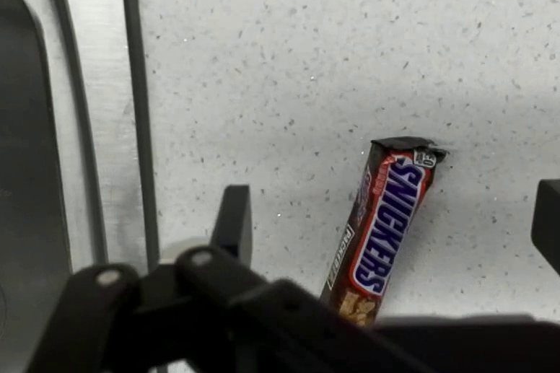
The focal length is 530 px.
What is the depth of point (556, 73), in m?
0.267
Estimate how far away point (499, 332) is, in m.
0.091
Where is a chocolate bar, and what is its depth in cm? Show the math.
Location: (405, 156)
Edges: (351, 213), (404, 236)
Size in the image = sqrt((404 - 351)^2 + (236 - 213)^2) = 58 px
Actual size: about 3.0 cm
Distance = focal length * actual size / size in the image = 530 * 3.0 / 58 = 27.4 cm
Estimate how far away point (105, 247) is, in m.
0.293
